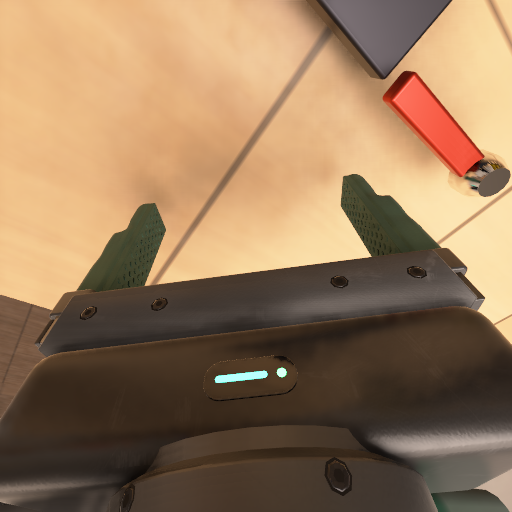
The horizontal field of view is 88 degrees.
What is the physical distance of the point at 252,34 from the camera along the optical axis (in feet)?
0.426

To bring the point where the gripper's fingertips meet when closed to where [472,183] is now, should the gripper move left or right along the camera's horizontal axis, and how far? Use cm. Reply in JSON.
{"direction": "right", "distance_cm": 11.9}

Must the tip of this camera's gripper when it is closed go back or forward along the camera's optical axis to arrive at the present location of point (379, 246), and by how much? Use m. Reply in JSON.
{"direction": "back", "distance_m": 0.047}

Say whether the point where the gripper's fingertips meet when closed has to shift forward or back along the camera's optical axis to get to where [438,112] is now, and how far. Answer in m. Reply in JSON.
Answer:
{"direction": "back", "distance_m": 0.039}

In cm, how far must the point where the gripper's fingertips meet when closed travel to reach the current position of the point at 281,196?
3.4

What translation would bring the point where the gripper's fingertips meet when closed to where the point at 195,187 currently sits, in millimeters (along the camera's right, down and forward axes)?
(-37, -14, 15)

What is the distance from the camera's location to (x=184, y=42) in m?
0.129

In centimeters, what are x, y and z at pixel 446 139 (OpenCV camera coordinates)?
(9.4, -5.7, 13.0)

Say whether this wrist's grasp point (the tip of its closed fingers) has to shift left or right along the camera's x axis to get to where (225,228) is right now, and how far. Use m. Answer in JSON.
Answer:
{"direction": "left", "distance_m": 0.019}

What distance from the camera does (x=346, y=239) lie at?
21.4 centimetres

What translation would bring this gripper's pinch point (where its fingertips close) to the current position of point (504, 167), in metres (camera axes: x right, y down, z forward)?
(0.130, -0.013, -0.027)

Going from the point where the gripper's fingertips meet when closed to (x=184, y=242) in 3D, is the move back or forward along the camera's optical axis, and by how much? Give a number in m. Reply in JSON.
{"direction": "forward", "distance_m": 0.041}

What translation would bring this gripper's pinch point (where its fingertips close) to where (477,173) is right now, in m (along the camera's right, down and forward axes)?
(0.120, -0.012, -0.023)

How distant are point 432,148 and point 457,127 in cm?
1.2

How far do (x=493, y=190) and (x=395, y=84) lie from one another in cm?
8.1

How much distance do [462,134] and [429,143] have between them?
0.050ft

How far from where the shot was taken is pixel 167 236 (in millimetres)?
197

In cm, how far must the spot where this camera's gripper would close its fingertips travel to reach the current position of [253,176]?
2.5

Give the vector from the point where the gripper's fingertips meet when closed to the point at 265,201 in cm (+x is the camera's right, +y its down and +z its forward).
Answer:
(1.0, -0.7, 2.6)

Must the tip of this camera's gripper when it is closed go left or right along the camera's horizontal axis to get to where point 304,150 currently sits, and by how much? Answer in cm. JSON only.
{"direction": "right", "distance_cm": 3.5}
